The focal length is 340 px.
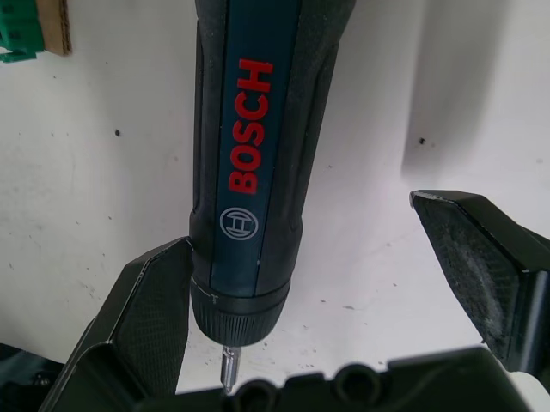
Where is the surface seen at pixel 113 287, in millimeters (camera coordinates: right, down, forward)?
(-35, 18, 73)

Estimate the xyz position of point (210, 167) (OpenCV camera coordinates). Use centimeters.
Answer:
(-1.6, -0.9, 8.4)

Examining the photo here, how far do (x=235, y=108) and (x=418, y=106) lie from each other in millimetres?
53

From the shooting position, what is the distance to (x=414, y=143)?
10.0cm

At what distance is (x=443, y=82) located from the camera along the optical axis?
9.0 cm

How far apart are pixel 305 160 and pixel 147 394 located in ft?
0.200

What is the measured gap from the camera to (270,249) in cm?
9.5

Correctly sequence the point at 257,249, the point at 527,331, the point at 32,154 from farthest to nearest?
the point at 32,154 > the point at 257,249 > the point at 527,331

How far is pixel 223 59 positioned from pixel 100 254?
123 mm

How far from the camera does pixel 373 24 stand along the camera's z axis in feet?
0.277

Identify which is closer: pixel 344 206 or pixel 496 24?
pixel 496 24

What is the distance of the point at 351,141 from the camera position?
0.102 metres

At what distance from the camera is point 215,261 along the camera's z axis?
99 millimetres

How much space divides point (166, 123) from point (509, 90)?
0.100m

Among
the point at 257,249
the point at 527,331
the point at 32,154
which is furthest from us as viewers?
the point at 32,154

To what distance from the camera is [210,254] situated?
0.322 ft

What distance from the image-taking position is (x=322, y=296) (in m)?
0.132

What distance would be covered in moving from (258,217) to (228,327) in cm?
4.2

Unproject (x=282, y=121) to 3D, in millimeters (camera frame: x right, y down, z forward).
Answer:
(2, -19, 76)

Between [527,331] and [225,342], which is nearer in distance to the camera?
[527,331]

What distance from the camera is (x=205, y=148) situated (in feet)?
0.270

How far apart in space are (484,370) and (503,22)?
0.079m
